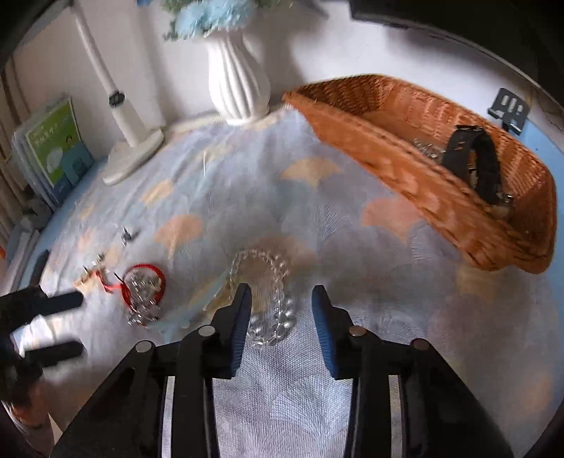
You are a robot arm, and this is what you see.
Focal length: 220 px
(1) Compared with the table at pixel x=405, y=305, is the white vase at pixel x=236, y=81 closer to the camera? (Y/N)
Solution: N
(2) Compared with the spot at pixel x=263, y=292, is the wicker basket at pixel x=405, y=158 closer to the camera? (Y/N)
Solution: Y
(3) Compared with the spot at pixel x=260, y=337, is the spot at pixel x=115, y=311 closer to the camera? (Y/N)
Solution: N
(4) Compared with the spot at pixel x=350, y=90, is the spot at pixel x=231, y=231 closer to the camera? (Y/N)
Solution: Y
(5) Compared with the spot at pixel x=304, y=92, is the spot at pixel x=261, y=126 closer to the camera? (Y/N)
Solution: N
